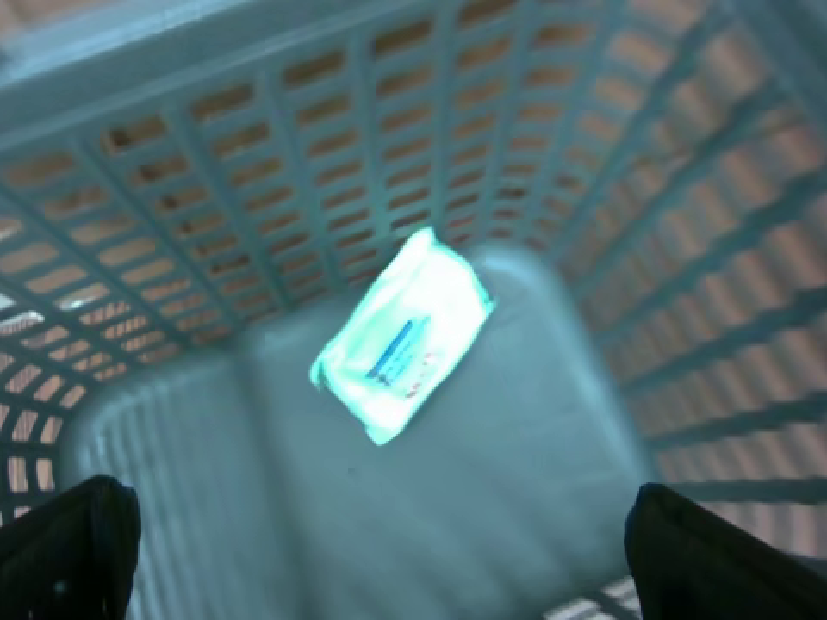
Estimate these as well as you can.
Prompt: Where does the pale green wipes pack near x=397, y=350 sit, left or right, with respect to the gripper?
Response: Right, judging by the image.

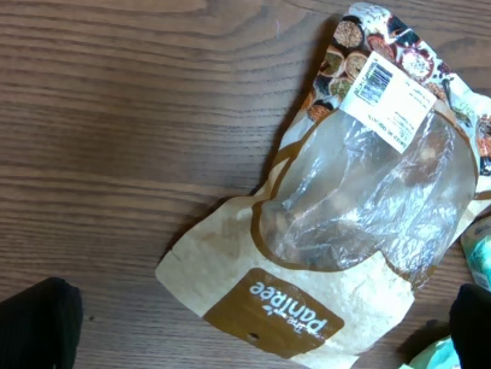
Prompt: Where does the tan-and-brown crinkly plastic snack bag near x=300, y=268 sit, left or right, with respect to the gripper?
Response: Right, judging by the image.

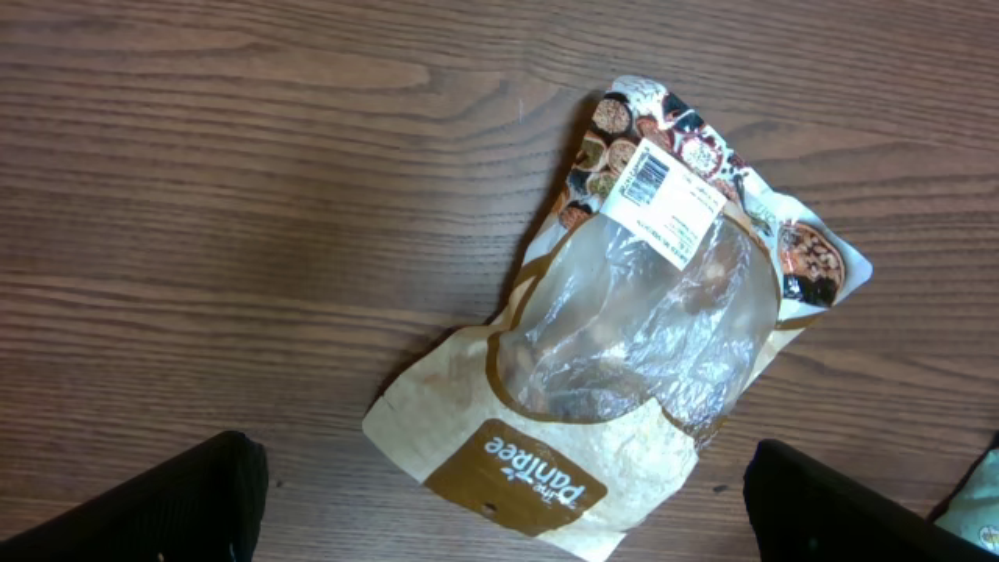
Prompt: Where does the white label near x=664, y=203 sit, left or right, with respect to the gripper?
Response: Right, judging by the image.

